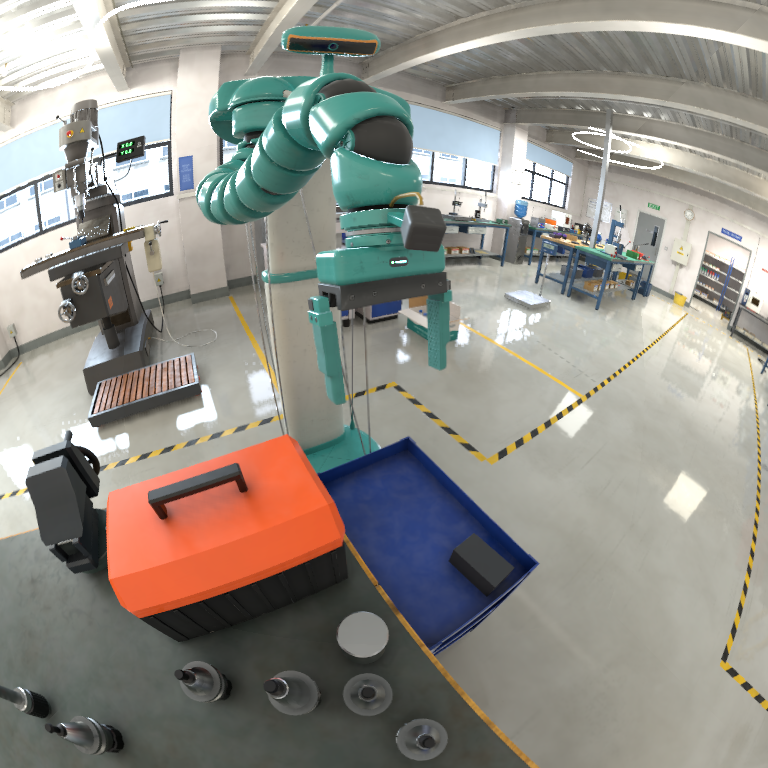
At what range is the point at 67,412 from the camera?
71.06 inches

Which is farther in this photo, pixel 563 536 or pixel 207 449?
pixel 207 449

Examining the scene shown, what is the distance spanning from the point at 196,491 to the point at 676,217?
10.17m

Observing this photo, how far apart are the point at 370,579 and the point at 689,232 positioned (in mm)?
9938

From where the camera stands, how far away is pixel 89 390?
1.99 meters

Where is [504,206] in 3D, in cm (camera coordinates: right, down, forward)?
(244.8, -360.6, 577.7)

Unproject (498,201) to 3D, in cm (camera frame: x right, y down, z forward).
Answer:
(235.8, -375.9, 584.9)

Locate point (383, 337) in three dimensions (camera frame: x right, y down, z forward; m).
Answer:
(-0.004, -0.418, 2.961)

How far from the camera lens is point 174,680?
287 millimetres

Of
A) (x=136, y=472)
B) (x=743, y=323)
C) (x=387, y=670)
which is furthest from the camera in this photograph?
(x=743, y=323)

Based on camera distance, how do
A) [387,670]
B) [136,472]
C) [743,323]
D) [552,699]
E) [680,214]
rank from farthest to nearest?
[680,214] > [743,323] > [136,472] > [552,699] > [387,670]

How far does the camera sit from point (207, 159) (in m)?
2.85

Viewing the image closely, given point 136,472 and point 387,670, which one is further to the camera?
point 136,472

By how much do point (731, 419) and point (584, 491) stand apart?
2556 mm

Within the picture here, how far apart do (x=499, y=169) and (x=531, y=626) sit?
719.0cm

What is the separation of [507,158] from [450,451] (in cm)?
631.4

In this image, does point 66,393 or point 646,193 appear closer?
point 66,393

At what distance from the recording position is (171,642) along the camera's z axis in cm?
34.0

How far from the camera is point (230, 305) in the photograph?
3.60 metres

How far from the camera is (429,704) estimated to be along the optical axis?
0.31 metres

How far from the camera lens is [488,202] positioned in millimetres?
5792

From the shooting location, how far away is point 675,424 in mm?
2019

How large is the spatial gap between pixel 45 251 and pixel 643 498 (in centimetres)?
621.8
